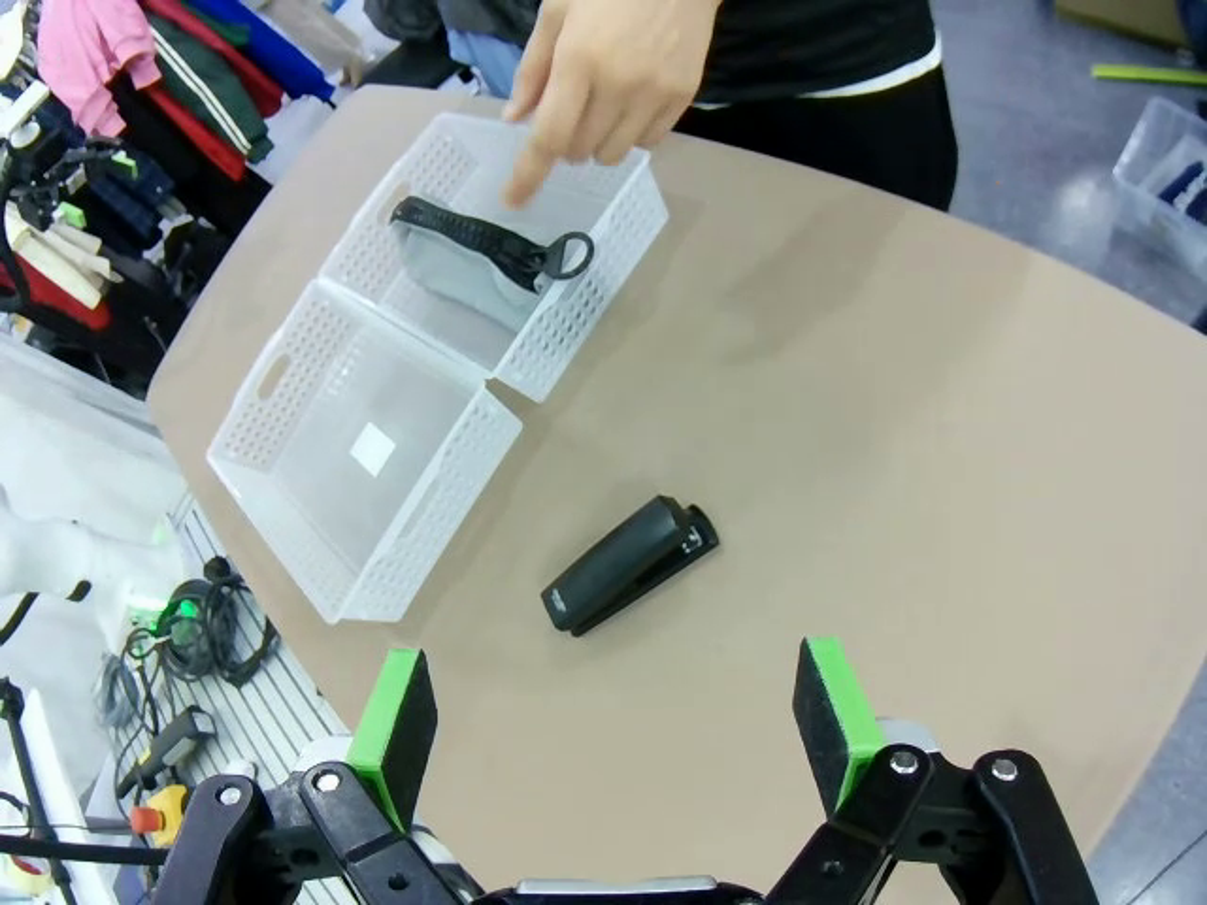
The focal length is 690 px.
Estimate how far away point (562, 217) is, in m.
0.602
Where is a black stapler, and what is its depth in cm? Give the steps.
Position in the image: (664, 536)
Opposite edges: (548, 613), (702, 511)
Size in the image = √((702 − 548)² + (613 − 511)²) = 185 px
True size ≈ 12.1 cm
Distance from the camera = focal length × true size / size in the image = 690 × 12.1 / 185 = 45.1 cm
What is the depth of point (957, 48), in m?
1.524
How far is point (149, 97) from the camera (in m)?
1.350
